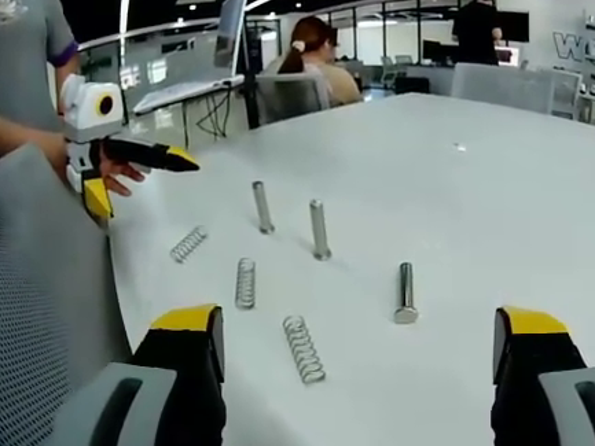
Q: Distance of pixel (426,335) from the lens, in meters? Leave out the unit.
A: 0.179
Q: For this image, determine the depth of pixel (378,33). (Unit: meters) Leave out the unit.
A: 4.666
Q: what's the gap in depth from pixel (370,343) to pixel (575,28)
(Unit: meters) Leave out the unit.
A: 1.878
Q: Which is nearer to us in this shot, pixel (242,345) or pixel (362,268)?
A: pixel (242,345)
